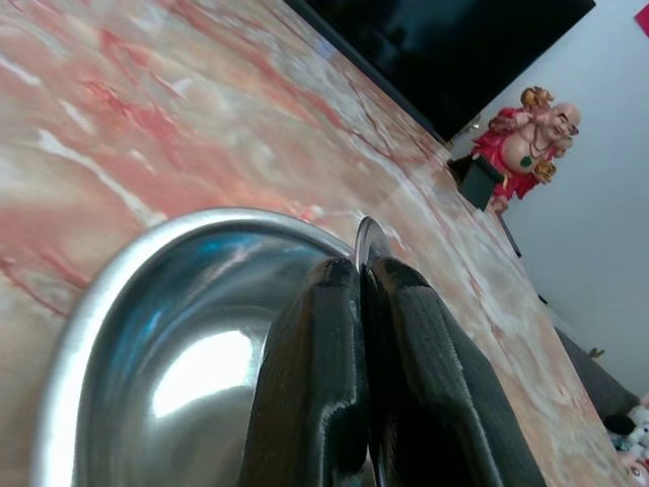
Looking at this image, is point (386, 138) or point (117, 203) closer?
point (117, 203)

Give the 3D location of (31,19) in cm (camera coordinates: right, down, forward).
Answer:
(-17.0, -12.8, 23.6)

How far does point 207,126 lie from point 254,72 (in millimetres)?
151

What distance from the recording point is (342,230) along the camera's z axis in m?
0.320

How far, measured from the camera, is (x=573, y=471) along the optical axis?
328mm

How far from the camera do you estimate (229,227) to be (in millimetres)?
161

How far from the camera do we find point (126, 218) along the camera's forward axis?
189 mm

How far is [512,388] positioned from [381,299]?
1.083 ft

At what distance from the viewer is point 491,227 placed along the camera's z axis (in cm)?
69.2

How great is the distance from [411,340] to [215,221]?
110 millimetres

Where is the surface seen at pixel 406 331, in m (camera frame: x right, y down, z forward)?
(0.012, 0.014, 0.065)

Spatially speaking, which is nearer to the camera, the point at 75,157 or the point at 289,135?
the point at 75,157

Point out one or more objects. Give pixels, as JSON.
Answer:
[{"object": "bowl", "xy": [152, 335]}]

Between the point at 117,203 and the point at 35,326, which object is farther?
the point at 117,203

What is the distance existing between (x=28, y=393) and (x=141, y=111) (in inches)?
7.08

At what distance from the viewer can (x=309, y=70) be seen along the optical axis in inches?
21.61

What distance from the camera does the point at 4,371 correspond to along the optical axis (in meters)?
0.120

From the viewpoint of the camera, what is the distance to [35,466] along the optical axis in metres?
0.078
